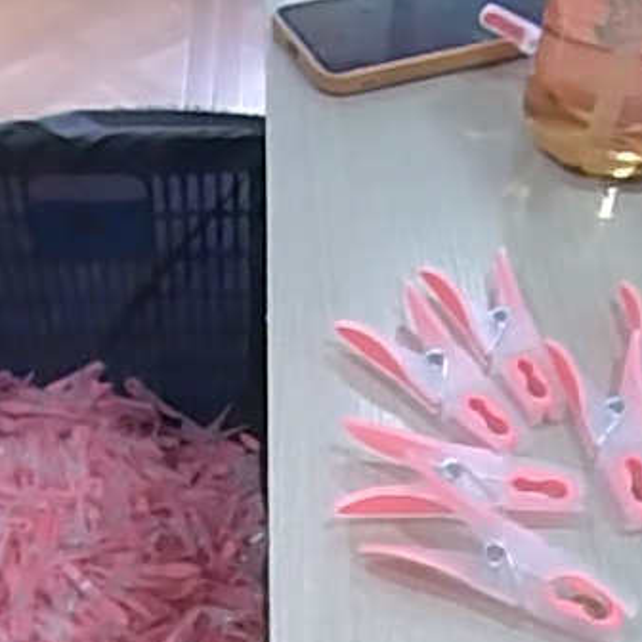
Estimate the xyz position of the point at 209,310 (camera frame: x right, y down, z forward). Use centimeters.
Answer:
(-12.9, -1.2, 123.9)

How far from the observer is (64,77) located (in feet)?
6.215

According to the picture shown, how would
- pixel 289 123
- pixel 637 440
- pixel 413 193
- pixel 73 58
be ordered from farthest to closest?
1. pixel 73 58
2. pixel 289 123
3. pixel 413 193
4. pixel 637 440

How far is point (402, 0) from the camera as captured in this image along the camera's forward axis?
1.824ft

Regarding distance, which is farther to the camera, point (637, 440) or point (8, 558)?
point (8, 558)

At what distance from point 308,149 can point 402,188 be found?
0.051m

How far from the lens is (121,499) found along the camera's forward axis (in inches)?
39.53

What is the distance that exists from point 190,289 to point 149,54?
848mm

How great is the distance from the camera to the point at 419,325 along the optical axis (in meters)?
0.396

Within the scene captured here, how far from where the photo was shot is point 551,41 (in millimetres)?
497

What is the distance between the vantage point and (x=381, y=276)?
42.0cm

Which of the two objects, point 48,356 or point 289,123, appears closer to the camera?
point 289,123

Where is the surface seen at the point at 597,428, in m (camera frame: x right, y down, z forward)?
(0.092, 0.036, 0.358)

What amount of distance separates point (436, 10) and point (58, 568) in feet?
2.022

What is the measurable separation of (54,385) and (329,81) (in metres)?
0.802

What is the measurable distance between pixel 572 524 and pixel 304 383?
108 millimetres

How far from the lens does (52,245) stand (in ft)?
3.794

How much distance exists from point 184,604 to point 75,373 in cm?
39.0

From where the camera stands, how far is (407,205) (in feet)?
1.497

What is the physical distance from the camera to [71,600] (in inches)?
36.43

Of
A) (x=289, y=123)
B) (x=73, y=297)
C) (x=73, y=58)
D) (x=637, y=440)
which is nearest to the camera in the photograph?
(x=637, y=440)

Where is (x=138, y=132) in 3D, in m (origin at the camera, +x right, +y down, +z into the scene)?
(-0.182, -0.187, 1.078)

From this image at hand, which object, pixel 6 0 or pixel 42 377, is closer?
pixel 42 377
